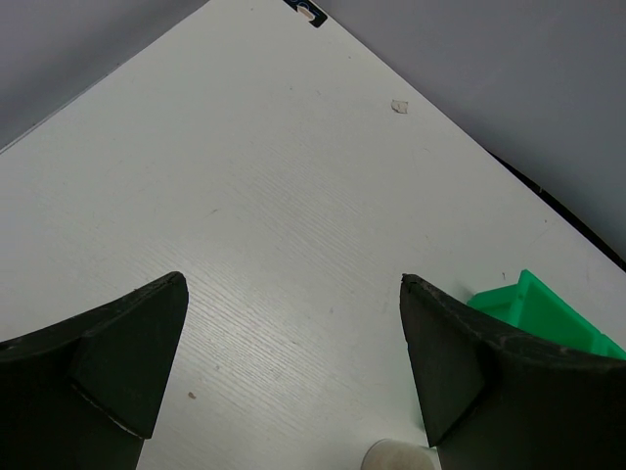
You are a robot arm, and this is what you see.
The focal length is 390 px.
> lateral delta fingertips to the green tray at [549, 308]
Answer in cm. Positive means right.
+26.9
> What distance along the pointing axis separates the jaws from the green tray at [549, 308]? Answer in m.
0.124
